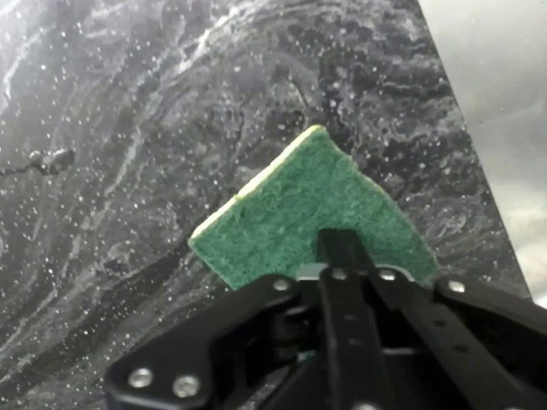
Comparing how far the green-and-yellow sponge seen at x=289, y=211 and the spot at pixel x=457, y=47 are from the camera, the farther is the spot at pixel x=457, y=47.
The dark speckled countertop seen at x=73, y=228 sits 18 centimetres from the camera.
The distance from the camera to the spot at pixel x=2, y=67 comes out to 16 centimetres.
